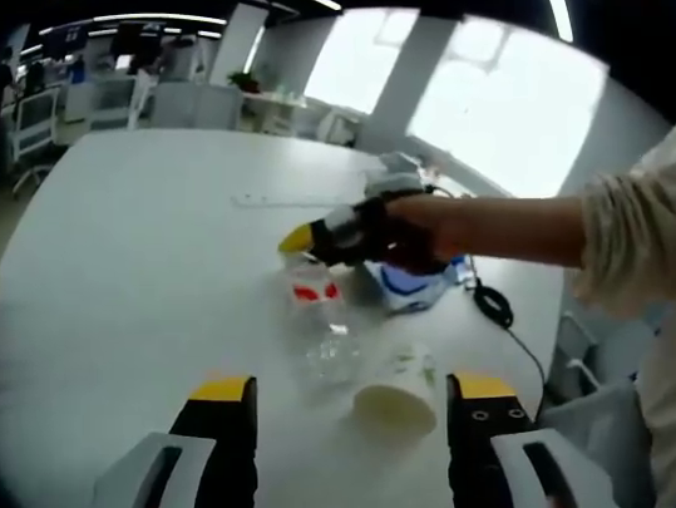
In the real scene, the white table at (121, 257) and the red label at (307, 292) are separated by 9.8in, point to point.
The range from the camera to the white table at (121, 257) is 10.0in.
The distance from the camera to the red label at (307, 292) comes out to 10.2in.
